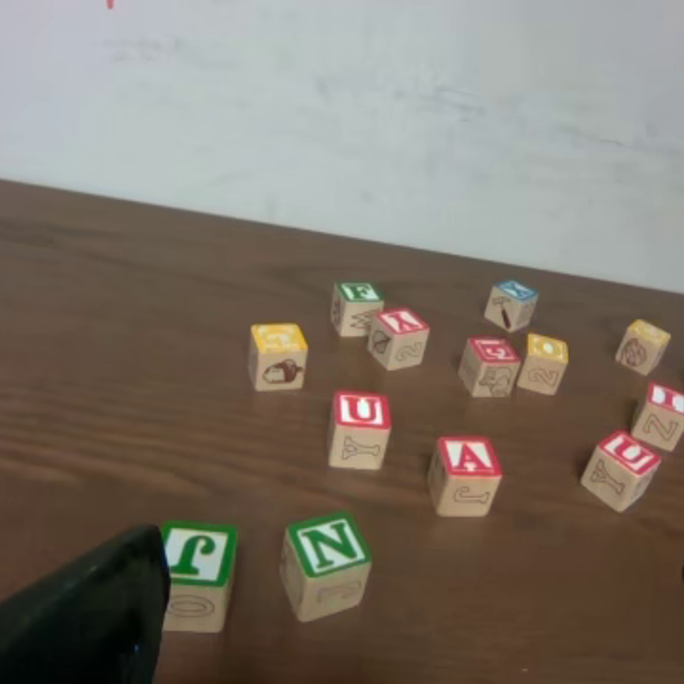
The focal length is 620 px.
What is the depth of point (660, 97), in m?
0.565
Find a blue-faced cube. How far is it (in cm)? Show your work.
Location: (513, 297)
Opposite edges: (488, 299), (533, 314)
Apparent span = sqrt((533 - 488)**2 + (314 - 299)**2) = 47 px
Actual span ~ 3.9 cm
Distance = focal length * actual span / apparent span = 620 * 3.9 / 47 = 51.4 cm
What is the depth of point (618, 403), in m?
0.458
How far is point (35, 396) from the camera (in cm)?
33.7
